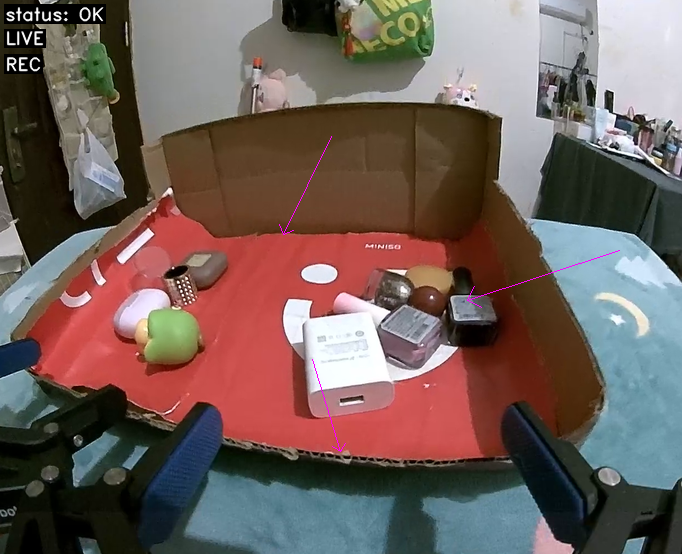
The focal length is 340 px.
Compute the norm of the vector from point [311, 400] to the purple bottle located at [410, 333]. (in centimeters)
Roughly 7.3 centimeters.
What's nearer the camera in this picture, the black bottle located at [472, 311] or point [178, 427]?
I'd say point [178, 427].
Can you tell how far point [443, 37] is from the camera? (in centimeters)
Depth: 102.5 centimeters.
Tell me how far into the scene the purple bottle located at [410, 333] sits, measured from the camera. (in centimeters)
19.9 centimeters, roughly.
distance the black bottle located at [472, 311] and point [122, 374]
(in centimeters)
25.6 centimeters or so.
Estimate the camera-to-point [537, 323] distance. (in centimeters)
Depth: 16.7 centimeters.
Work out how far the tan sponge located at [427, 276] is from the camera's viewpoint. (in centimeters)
Roughly 25.4 centimeters from the viewpoint.
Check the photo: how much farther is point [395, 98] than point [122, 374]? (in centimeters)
Roughly 98.5 centimeters.
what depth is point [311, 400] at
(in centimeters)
It's about 16.6 centimeters away.
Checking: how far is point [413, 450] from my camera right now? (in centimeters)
15.3 centimeters.
